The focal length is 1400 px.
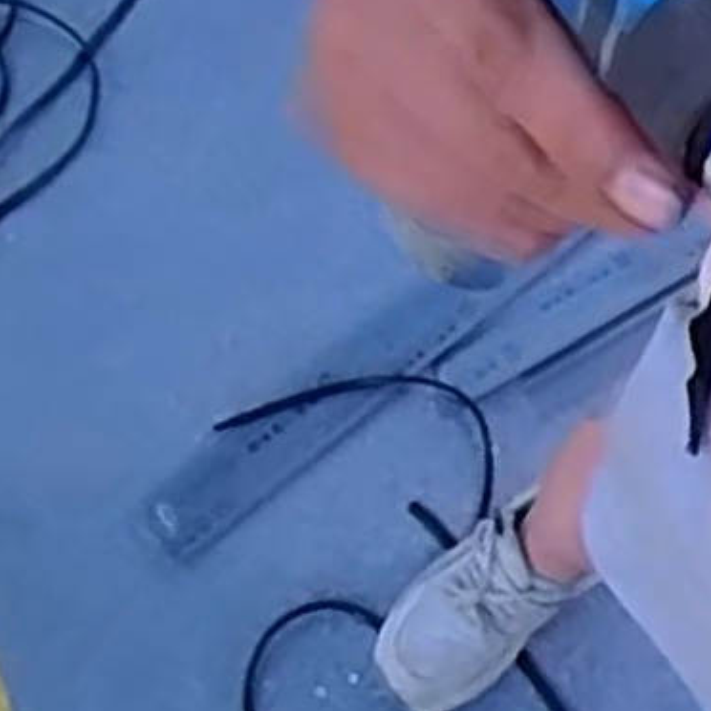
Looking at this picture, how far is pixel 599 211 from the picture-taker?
29.1 cm

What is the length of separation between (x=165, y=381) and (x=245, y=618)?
0.782 feet

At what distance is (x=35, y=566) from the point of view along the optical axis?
1336 mm

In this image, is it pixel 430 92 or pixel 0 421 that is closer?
pixel 430 92

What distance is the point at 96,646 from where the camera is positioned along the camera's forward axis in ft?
4.22

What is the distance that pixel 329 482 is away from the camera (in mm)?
1338

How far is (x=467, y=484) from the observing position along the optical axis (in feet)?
4.39

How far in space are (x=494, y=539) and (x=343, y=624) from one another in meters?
0.17

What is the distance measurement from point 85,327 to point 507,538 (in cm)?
48.6

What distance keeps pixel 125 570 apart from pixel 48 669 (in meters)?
0.11

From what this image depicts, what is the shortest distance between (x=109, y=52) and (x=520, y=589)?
0.83 m

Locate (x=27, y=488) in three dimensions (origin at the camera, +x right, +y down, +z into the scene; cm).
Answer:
(-30.8, 12.2, 136.0)

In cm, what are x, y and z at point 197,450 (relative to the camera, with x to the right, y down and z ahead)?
(-14.8, 8.7, 134.5)

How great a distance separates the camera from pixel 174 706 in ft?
4.10

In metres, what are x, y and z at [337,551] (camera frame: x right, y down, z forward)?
(-0.016, 0.177, 1.313)

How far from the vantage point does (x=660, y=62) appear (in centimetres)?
22.7

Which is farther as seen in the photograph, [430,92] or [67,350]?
[67,350]

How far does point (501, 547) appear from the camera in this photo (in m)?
1.20

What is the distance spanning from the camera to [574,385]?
1.35 m

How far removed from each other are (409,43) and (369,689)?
1.03 metres
